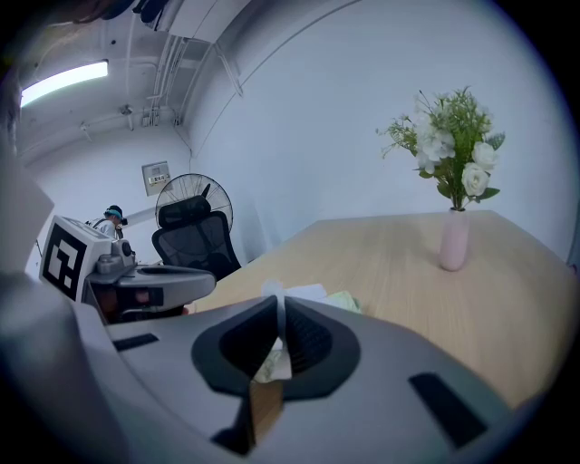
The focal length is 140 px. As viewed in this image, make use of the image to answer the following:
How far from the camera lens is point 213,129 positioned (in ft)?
4.356

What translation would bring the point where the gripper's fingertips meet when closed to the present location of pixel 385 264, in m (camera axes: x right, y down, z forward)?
(0.249, 0.026, 0.178)

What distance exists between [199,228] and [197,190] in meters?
0.466

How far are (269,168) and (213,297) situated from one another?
96.0 cm

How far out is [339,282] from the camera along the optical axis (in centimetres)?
28.5

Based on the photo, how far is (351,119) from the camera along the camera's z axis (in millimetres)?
542

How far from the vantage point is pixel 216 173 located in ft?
5.243

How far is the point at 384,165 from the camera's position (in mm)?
536

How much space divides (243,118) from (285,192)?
817mm

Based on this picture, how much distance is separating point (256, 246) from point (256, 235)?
0.517 feet

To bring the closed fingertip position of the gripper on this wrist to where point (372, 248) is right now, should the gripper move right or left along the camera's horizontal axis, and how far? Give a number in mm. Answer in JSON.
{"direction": "right", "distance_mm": 266}

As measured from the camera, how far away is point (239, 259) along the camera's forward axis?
79.54 inches

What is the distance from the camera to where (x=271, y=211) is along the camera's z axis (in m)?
1.176

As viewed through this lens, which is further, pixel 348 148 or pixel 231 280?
pixel 348 148

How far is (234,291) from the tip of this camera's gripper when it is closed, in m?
0.306

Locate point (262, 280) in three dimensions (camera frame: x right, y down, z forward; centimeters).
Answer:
(-6.8, 14.1, 37.8)

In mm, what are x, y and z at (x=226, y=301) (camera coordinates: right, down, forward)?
(-155, 181, 315)

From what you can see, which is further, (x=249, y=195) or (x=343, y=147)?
(x=249, y=195)

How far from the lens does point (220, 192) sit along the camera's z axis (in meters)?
1.120

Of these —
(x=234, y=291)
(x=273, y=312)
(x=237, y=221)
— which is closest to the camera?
(x=273, y=312)

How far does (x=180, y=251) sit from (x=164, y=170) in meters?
2.067

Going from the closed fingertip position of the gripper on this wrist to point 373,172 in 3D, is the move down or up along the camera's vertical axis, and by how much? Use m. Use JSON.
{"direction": "up", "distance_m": 0.347}

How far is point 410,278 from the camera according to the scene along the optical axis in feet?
0.700

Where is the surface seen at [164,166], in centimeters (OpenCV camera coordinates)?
(-206.9, -111.4, 174.2)

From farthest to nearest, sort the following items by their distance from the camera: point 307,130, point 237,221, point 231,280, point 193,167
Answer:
point 193,167, point 237,221, point 307,130, point 231,280

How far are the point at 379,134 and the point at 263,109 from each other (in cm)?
84.8

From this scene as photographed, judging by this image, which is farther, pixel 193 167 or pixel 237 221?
pixel 193 167
